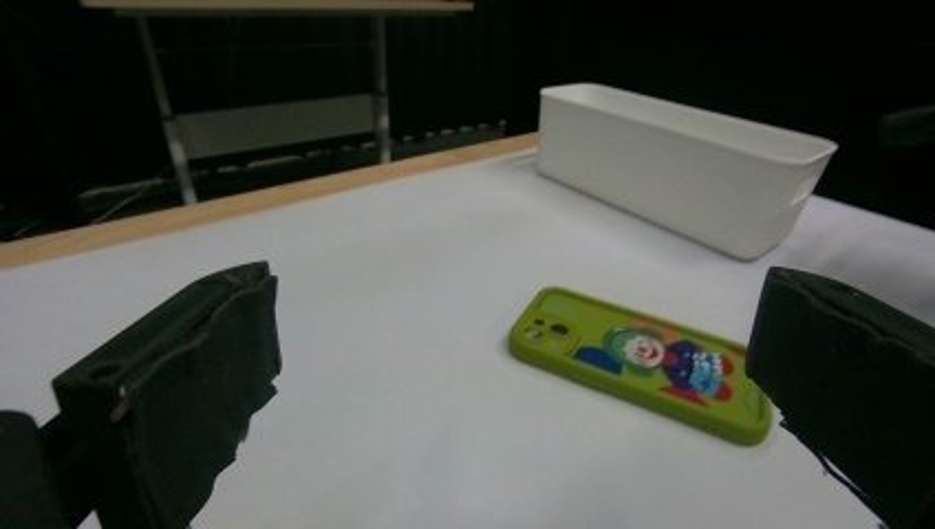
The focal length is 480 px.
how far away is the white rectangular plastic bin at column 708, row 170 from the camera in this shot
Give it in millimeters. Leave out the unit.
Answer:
405
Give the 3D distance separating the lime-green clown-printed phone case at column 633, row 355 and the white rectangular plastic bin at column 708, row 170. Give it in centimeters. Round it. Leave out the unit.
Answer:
21
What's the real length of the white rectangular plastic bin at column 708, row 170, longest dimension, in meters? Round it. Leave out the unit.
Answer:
0.26
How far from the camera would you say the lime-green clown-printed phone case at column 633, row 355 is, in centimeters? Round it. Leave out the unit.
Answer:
29
